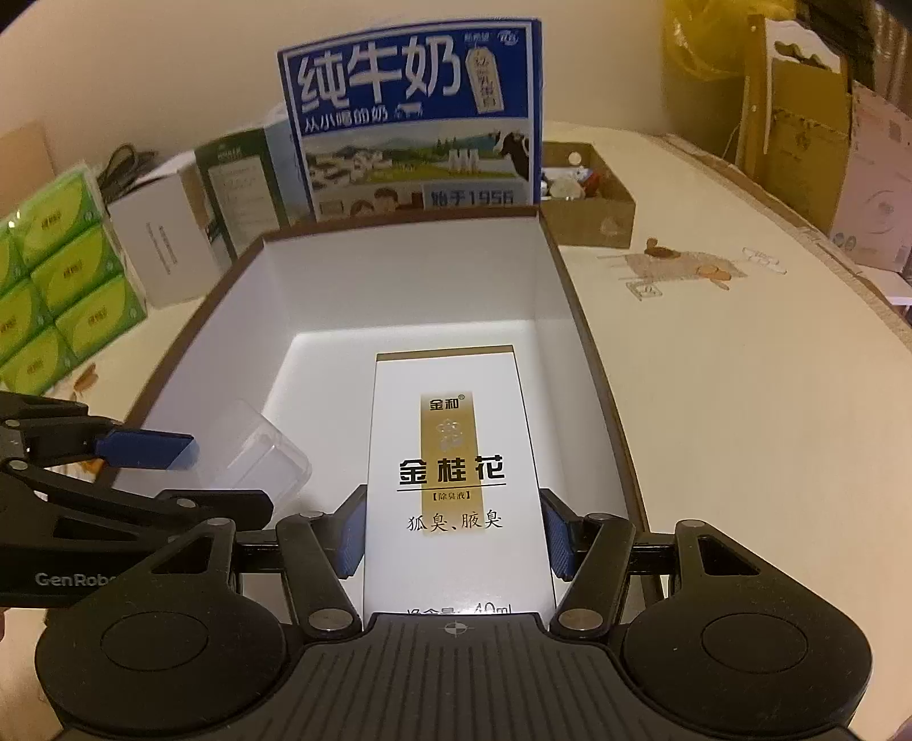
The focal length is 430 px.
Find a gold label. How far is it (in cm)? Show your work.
Position in the image: (451, 492)
Edge pixels: (426, 464), (476, 460)
Size in the image = √((476 - 426)² + (464 - 460)²) = 50 px
Physical size ≈ 1.5 cm
Distance = focal length · physical size / size in the image = 430 · 1.5 / 50 = 12.9 cm
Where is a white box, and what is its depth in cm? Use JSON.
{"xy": [172, 243], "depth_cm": 44.0}
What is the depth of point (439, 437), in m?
0.14
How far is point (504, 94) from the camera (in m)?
0.28
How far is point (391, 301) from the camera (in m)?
0.38
